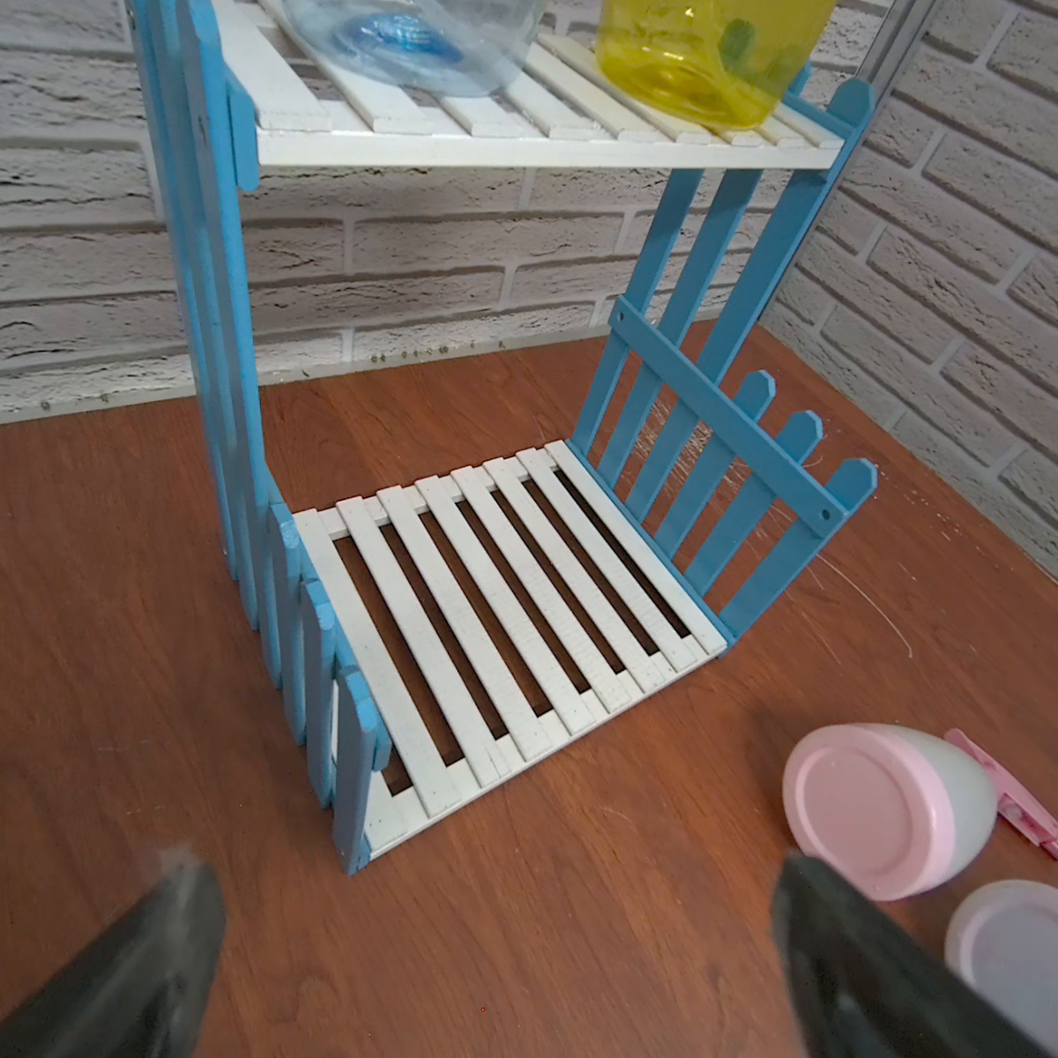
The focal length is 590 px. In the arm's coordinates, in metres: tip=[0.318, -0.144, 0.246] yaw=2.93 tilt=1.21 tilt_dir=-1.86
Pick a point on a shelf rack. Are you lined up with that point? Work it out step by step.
Shelf rack: at (578, 578)
Spot straight below the gripper: (400, 1033)
Gap right in the image ~ 0.098 m
Gap up in the image ~ 0.243 m
Image right, in the arm's axes = (cos(yaw), sin(yaw)) = (cos(2.93), sin(2.93)) = (-0.978, 0.210)
Image up, in the arm's axes = (-sin(yaw), cos(yaw)) = (-0.210, -0.978)
Move = gap right * image right + gap up * image up = 0.098 * (-0.978, 0.210) + 0.243 * (-0.210, -0.978) = (-0.147, -0.217) m
New position = tip + move = (0.318, -0.144) + (-0.147, -0.217) = (0.171, -0.361) m
Length of the move = sqrt((-0.147)**2 + (-0.217)**2) = 0.262 m
Lined up (within 0.02 m)? 0.262 >= 0.02, so no
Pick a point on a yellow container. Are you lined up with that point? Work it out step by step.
Yellow container: at (702, 56)
Spot straight below the gripper: (400, 1033)
Gap right in the image ~ 0.064 m
Gap up in the image ~ 0.257 m
Image right, in the arm's axes = (cos(yaw), sin(yaw)) = (cos(2.93), sin(2.93)) = (-0.978, 0.210)
Image up, in the arm's axes = (-sin(yaw), cos(yaw)) = (-0.210, -0.978)
Move = gap right * image right + gap up * image up = 0.064 * (-0.978, 0.210) + 0.257 * (-0.210, -0.978) = (-0.117, -0.238) m
New position = tip + move = (0.318, -0.144) + (-0.117, -0.238) = (0.201, -0.382) m
Length of the move = sqrt((-0.117)**2 + (-0.238)**2) = 0.265 m
Lined up (within 0.02 m)? 0.265 >= 0.02, so no
